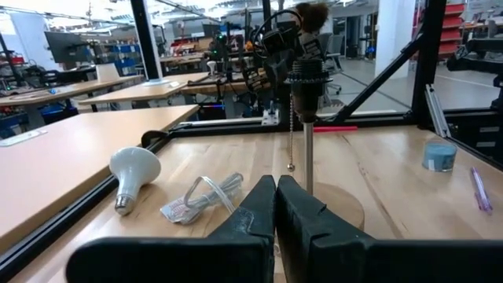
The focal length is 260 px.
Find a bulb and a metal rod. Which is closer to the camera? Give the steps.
Bulb: pixel (135, 164), depth ≈ 48.0 cm
Metal rod: pixel (308, 125), depth ≈ 30.3 cm
Comparison: 30.3 < 48.0
Answer: metal rod
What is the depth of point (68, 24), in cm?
421.2
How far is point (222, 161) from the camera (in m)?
0.601
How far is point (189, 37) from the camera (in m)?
4.718
